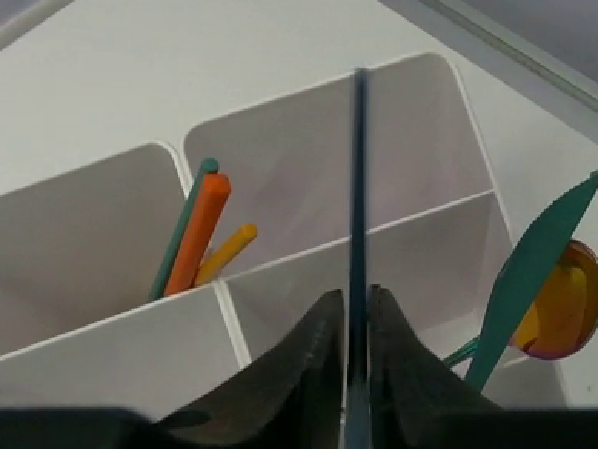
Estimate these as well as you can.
How far to the left or right of where the gripper is pointing is the tray @ <53, 246>?
That's 11 cm to the left.
Is the tray @ <53, 246> still farther away than 2.8 cm along the line the tool tip is pointing?
yes
